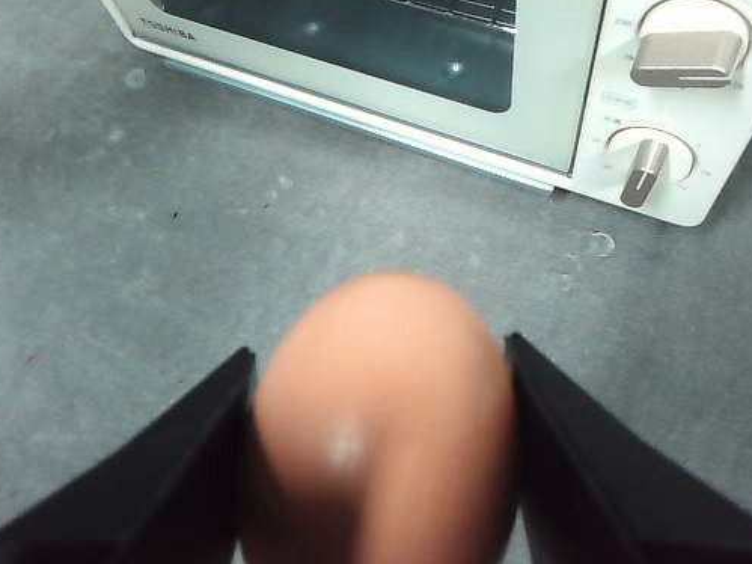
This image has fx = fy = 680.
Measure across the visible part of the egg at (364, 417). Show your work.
Real size ≈ 3.8 cm
Edge pixels: (252, 417), (514, 417)
Size in pixels = 514 - 252 = 262 px
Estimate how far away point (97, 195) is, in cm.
42.9
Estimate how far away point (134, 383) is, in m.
0.365
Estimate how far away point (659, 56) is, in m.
0.237
